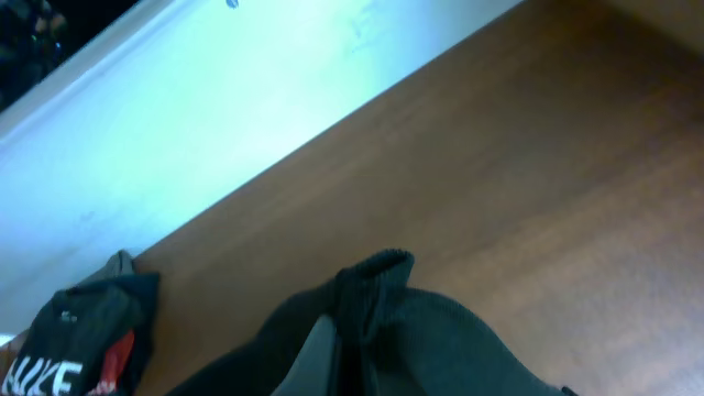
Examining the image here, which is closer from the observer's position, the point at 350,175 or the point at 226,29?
the point at 226,29

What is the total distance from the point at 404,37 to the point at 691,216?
0.555 metres

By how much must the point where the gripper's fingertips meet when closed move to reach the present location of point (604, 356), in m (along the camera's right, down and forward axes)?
(0.319, 0.165, 0.346)

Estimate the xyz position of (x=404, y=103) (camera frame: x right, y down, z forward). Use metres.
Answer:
(0.117, -0.196, 0.753)

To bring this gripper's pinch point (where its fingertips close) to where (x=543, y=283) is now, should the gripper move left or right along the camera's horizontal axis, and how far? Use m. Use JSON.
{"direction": "right", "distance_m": 0.277}

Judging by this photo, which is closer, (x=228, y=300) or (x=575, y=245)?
(x=575, y=245)

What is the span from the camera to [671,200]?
484mm

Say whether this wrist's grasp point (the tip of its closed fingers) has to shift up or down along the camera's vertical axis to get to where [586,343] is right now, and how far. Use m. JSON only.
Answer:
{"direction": "down", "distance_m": 0.154}

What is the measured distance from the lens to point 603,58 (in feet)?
2.019

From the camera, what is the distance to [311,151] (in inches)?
31.54

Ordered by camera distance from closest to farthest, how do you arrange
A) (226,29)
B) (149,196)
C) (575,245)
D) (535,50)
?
(575,245), (226,29), (535,50), (149,196)

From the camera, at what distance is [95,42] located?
58.2 centimetres

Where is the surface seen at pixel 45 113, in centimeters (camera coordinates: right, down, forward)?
(-50.3, -13.8, 58.6)

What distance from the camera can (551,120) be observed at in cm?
60.5

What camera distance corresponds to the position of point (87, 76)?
0.569m

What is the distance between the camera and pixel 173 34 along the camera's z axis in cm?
56.9

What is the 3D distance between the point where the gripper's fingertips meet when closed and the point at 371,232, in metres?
0.559

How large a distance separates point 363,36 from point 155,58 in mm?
375

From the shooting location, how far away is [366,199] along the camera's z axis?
26.98 inches

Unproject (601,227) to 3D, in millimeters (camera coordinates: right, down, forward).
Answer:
(360, 43, 505)

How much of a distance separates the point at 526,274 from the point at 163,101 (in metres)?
0.673

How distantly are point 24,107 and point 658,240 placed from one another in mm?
985

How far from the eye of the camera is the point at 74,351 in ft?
2.224

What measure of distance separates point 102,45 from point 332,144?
44.0 cm

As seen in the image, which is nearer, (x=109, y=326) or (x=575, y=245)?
(x=575, y=245)

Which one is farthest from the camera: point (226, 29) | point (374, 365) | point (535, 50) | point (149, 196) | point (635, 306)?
point (149, 196)

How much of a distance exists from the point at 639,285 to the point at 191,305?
773mm
